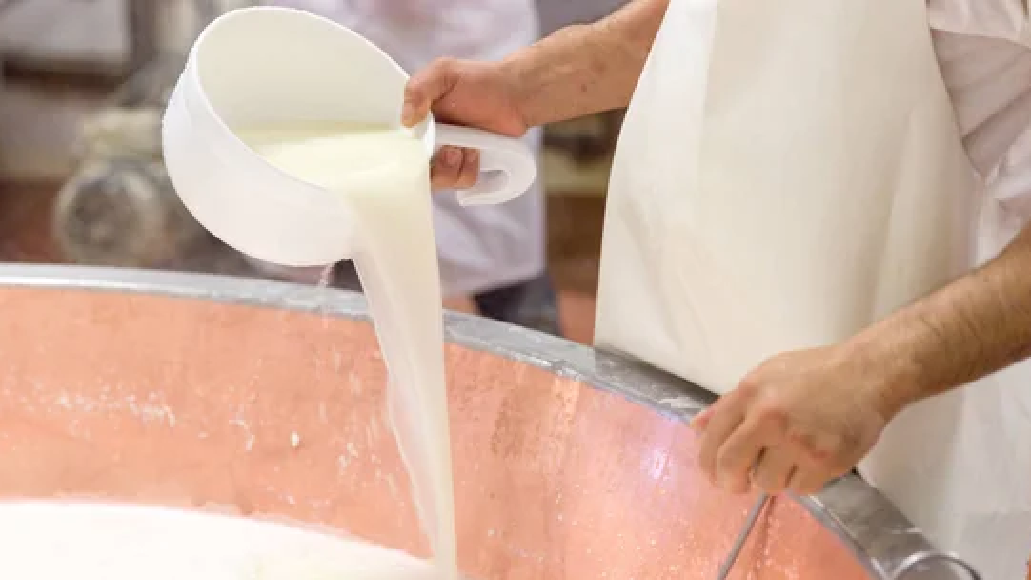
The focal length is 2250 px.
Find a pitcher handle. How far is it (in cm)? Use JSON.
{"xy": [494, 165], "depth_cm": 165.7}
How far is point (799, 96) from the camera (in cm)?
143.9
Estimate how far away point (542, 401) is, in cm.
162.9
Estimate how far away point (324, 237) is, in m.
1.474
